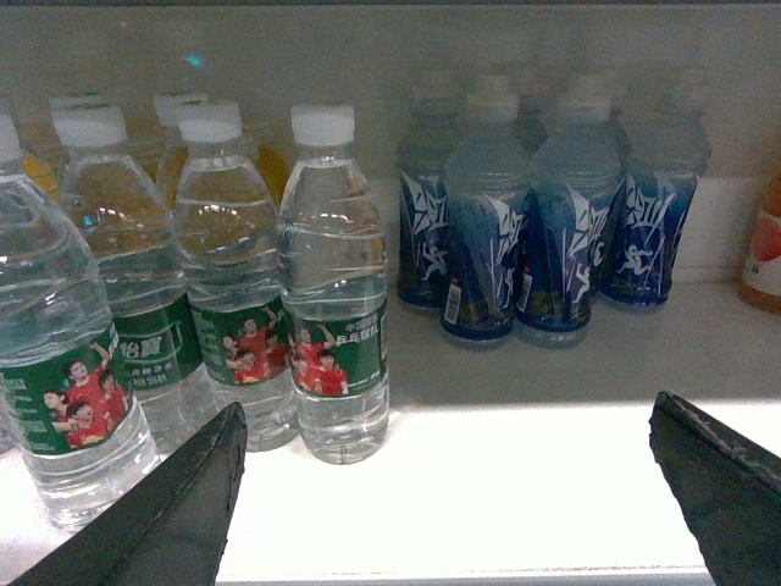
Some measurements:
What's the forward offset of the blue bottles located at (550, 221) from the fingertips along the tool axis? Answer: About 0.301 meters
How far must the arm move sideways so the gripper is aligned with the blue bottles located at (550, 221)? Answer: Right: 0.107 meters
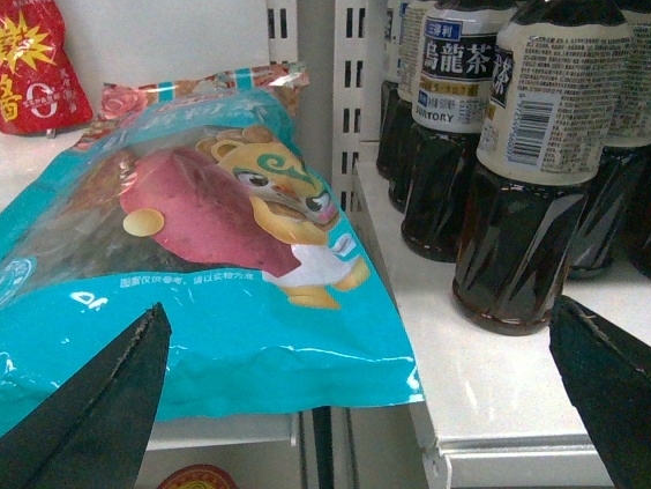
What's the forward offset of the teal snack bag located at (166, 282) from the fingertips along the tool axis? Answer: About 0.080 meters
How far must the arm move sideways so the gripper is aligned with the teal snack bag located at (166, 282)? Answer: Left: 0.071 meters
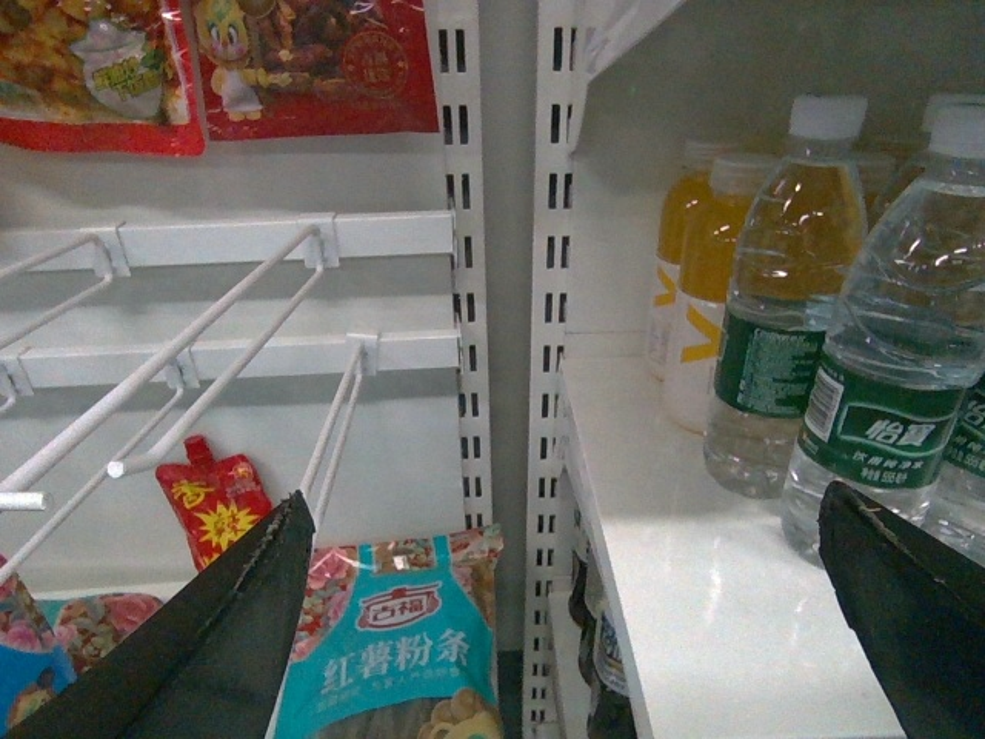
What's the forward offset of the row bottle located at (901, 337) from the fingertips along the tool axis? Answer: About 0.159 meters
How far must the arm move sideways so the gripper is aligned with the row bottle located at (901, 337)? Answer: Right: 0.157 meters
